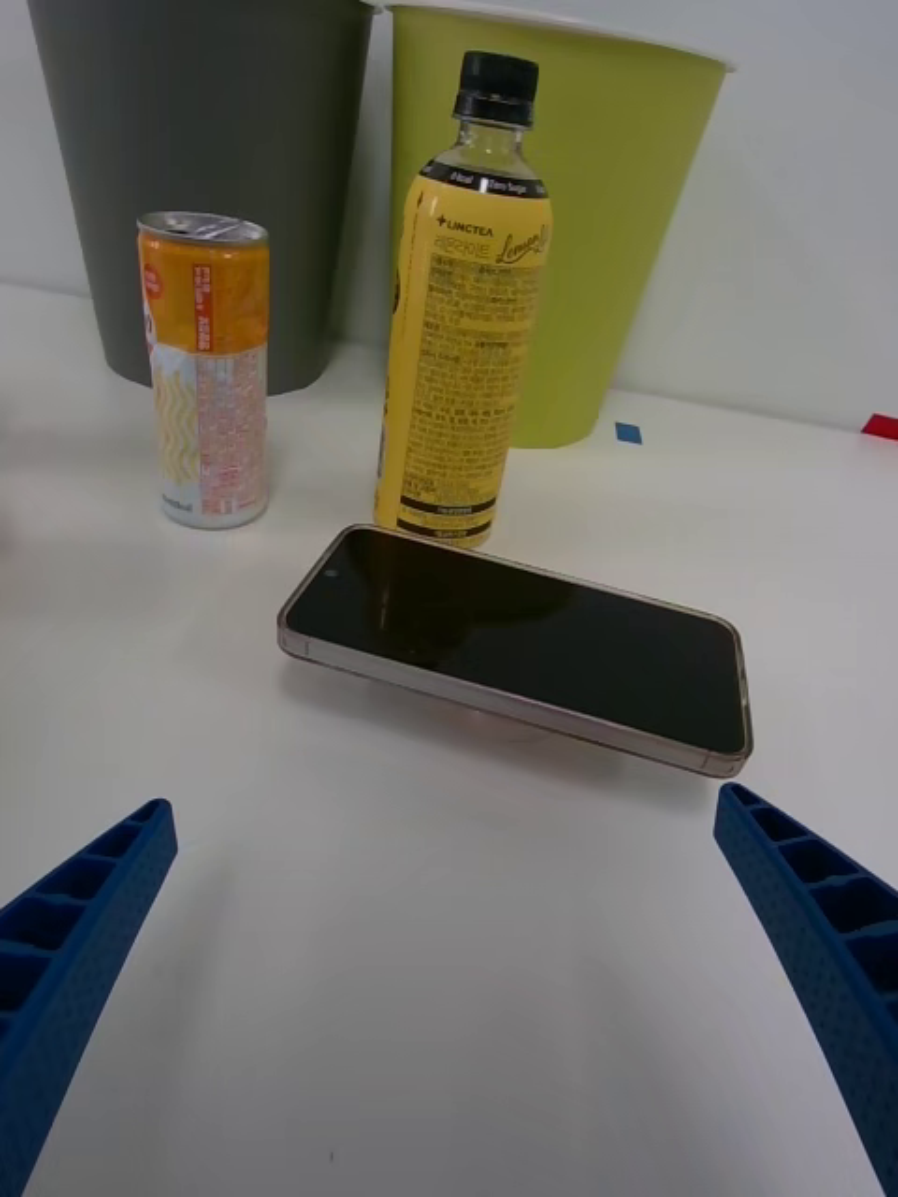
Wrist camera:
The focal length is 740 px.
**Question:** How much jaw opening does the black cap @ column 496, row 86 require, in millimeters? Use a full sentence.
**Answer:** The estimated width of the black cap @ column 496, row 86 is 28mm.

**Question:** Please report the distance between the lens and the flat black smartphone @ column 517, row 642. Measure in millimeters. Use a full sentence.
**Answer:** In camera coordinates, the flat black smartphone @ column 517, row 642 has a depth of 260mm.

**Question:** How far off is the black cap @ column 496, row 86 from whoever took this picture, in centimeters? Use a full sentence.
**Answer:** The black cap @ column 496, row 86 appears at a camera distance of 27.1cm.

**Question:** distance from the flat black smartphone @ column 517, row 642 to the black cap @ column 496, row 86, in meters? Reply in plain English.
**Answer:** Straight-line distance, the flat black smartphone @ column 517, row 642 to the black cap @ column 496, row 86: 0.207m.

